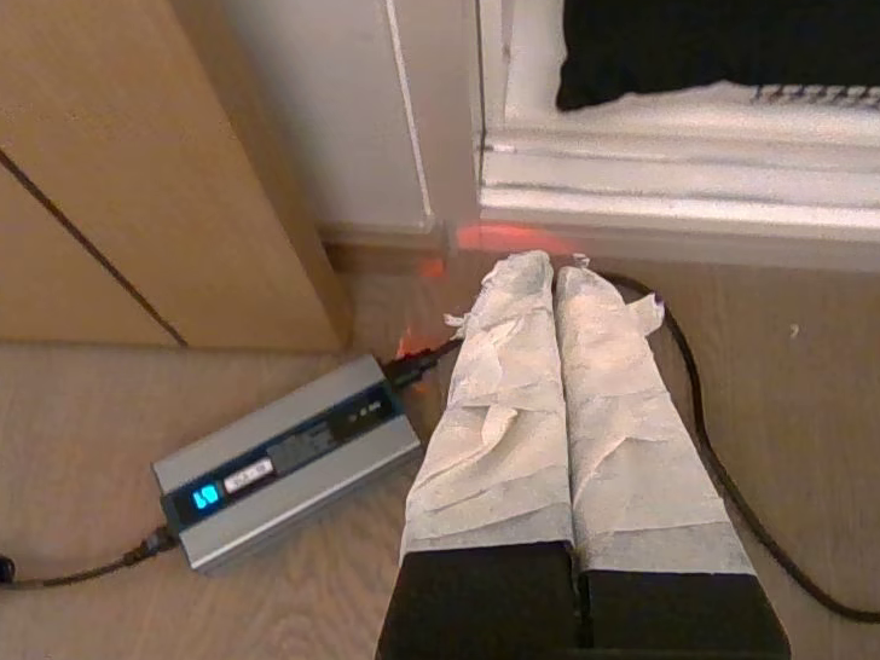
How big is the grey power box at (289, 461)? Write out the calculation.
Actual span: about 22.8 cm
Edge pixels: (169, 524), (402, 403)
Apparent span = sqrt((402 - 169)^2 + (524 - 403)^2) = 263 px
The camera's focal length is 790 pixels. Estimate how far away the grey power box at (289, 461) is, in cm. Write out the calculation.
Depth = focal length * actual span / apparent span = 790 * 22.8 / 263 = 68.5 cm
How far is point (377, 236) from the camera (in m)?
0.795
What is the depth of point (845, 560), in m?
0.707
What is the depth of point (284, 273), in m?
0.634
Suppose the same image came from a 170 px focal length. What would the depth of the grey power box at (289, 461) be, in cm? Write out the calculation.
Depth = focal length * actual span / apparent span = 170 * 22.8 / 263 = 14.7 cm
